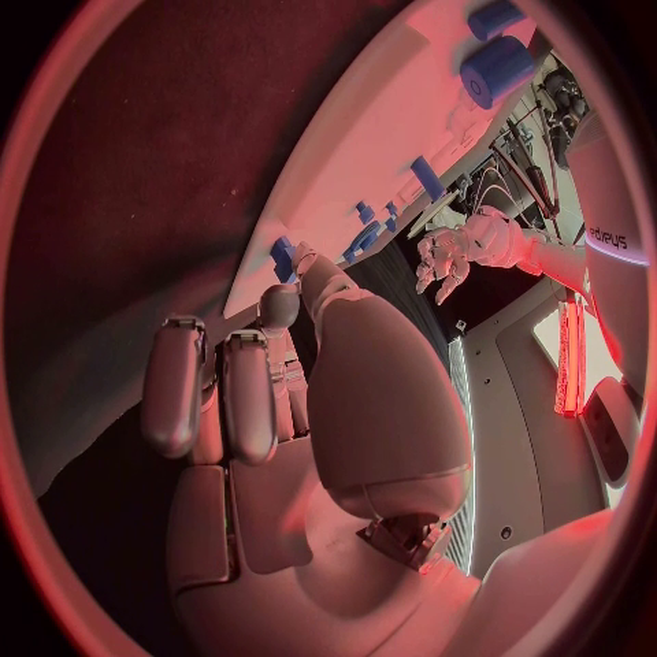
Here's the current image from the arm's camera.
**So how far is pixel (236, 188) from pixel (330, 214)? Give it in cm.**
7.0

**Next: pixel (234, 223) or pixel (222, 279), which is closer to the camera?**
pixel (234, 223)

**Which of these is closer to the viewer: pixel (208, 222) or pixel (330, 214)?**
pixel (208, 222)

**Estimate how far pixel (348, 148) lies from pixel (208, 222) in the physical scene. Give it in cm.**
7.6

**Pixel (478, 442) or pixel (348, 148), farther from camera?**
pixel (478, 442)

